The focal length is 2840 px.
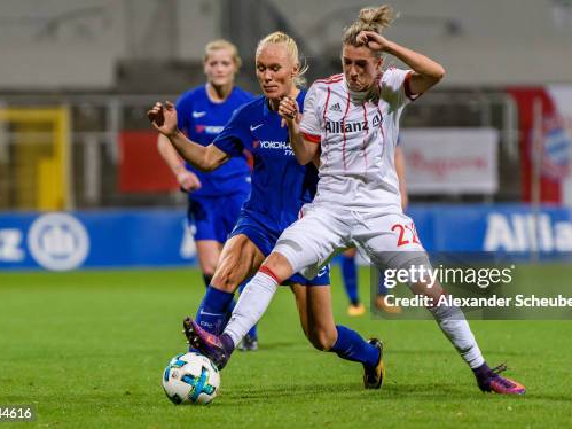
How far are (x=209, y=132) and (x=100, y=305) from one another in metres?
10.4

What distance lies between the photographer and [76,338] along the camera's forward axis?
24.0 metres

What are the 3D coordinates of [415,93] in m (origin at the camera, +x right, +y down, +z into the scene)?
(0.67, -0.63, 14.71)

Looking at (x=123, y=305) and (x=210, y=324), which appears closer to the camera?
(x=210, y=324)

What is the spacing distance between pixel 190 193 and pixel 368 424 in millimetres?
8840

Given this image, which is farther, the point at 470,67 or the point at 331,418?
the point at 470,67

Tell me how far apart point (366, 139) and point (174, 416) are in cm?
202

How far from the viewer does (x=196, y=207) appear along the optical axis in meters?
22.1

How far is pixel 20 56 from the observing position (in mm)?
53601

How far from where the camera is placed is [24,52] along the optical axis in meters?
53.7

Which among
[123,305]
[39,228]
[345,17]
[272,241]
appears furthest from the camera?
[345,17]

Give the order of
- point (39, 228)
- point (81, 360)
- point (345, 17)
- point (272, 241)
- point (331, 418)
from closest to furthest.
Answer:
point (331, 418) < point (272, 241) < point (81, 360) < point (39, 228) < point (345, 17)

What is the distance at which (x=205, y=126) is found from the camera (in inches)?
865

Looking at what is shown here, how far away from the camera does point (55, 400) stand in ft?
50.6

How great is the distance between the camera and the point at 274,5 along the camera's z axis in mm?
53003

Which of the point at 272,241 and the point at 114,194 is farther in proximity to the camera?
the point at 114,194

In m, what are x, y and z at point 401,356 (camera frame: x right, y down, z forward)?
(0.83, 1.02, 20.48)

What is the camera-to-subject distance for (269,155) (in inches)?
636

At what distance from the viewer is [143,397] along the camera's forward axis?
1554cm

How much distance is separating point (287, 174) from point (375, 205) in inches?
53.4

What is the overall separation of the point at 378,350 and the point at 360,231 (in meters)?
1.69

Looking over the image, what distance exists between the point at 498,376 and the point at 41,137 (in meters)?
33.6

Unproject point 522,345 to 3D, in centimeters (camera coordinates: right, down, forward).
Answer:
(183, 102, 2197)
